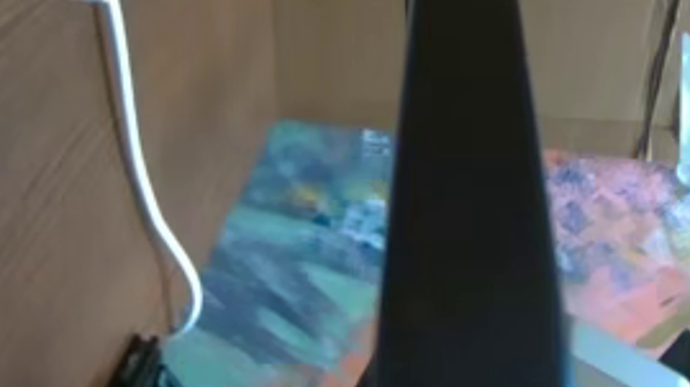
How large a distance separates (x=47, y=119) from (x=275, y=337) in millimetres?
801

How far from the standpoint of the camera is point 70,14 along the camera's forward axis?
514 mm

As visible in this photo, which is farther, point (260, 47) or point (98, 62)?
point (260, 47)

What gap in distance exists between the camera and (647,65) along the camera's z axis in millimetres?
889

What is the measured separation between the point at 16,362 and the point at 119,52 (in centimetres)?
19.5

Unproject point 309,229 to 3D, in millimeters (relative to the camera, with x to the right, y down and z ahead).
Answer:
(-43, 45, 1137)

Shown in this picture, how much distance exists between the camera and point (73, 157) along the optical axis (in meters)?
0.546

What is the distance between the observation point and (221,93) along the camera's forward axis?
0.807m

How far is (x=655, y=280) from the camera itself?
3.605 feet

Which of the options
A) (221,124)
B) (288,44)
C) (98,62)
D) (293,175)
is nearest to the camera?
(98,62)

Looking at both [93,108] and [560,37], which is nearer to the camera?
[93,108]

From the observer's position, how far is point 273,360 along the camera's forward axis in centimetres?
129.7

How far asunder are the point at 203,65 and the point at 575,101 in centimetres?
43.2

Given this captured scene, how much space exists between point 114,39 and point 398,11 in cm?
42.0

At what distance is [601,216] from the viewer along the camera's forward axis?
104.2cm

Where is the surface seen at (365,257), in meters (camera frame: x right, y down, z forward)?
(0.031, 0.083, 1.147)

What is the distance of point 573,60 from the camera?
90.3 centimetres

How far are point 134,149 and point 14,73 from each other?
150 mm

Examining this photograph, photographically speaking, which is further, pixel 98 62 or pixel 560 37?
pixel 560 37

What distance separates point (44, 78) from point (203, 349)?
0.863 metres

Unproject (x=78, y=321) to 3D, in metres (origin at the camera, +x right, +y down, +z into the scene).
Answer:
(-0.170, 0.081, 0.588)

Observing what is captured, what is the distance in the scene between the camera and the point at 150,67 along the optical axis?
2.084 ft

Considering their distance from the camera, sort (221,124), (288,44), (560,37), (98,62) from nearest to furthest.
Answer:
(98,62) → (221,124) → (560,37) → (288,44)
